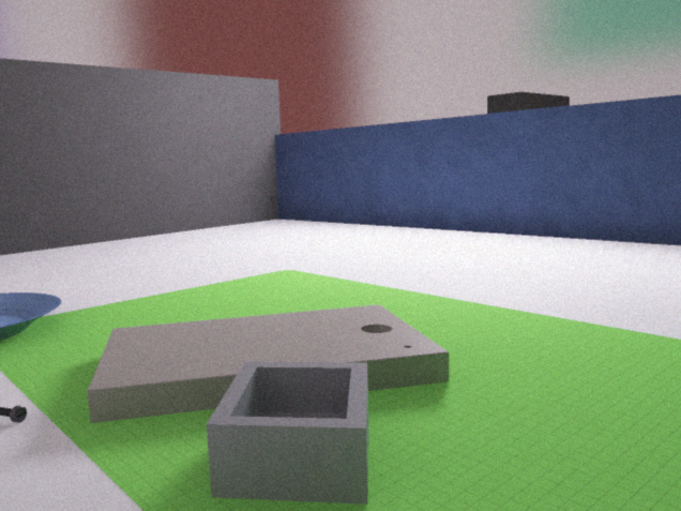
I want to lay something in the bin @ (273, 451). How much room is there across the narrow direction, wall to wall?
about 50 mm

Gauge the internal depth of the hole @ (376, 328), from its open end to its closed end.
about 6 mm

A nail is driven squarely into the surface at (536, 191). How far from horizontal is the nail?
about 0°

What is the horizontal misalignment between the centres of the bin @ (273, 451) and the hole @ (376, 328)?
about 154 mm

